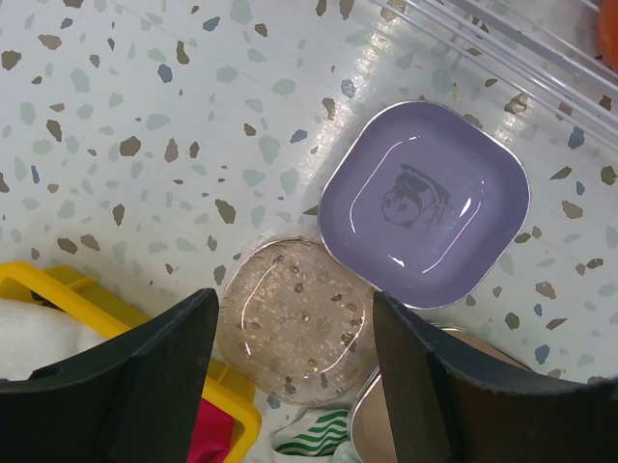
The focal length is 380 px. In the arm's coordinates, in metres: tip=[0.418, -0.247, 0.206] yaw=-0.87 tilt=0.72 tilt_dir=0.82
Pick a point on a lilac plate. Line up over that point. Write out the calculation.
Lilac plate: at (423, 204)
Where the gripper would land: (322, 242)
Gap right in the picture ≈ 0.084 m
Gap up in the picture ≈ 0.028 m
Picture right, in the arm's axes = (cos(yaw), sin(yaw)) = (cos(-0.87), sin(-0.87)) = (0.645, -0.764)
Picture up, in the arm's axes = (-sin(yaw), cos(yaw)) = (0.764, 0.645)
Move = gap right · picture right + gap up · picture up = 0.084 · (0.645, -0.764) + 0.028 · (0.764, 0.645) = (0.076, -0.046) m
Target = tip + move = (0.418, -0.247) + (0.076, -0.046) = (0.494, -0.293) m
Length of the move = √(0.076² + (-0.046)²) = 0.089 m
Lined up before the move (within 0.02 m)? 0.089 ≥ 0.02, so no
